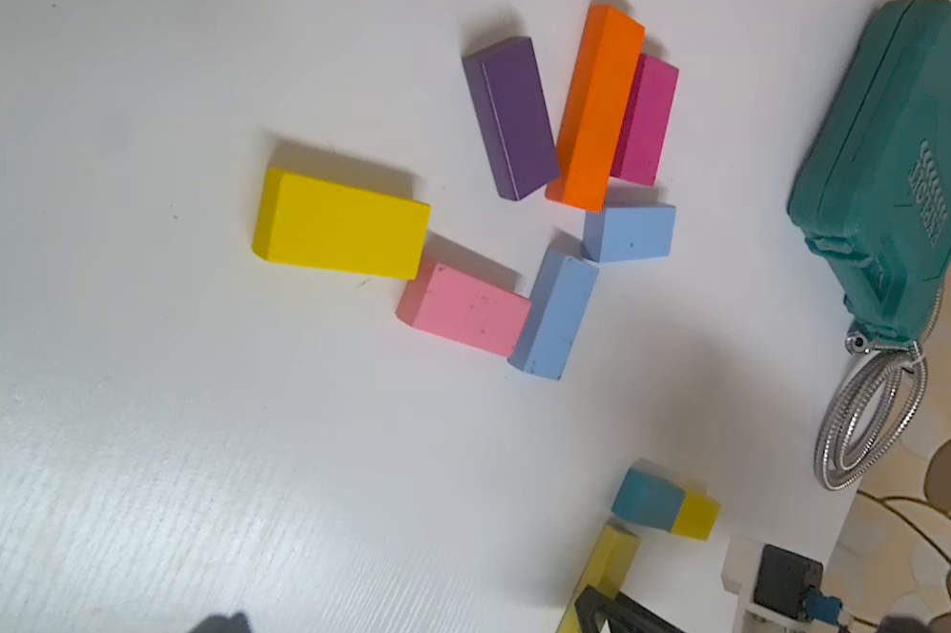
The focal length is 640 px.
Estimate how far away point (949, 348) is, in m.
0.826
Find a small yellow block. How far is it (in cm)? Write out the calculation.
Position in the image: (327, 225)
Endpoints: (261, 212), (423, 244)
Apparent span = √((423 − 261)² + (244 − 212)²) = 165 px
Physical span ≈ 6.0 cm
Depth = focal length × physical span / apparent span = 640 × 6.0 / 165 = 23.3 cm
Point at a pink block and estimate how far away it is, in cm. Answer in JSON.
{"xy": [454, 304], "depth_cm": 27.7}
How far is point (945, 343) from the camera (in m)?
0.829
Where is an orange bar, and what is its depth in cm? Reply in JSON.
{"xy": [612, 34], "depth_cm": 30.0}
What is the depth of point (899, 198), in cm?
48.6
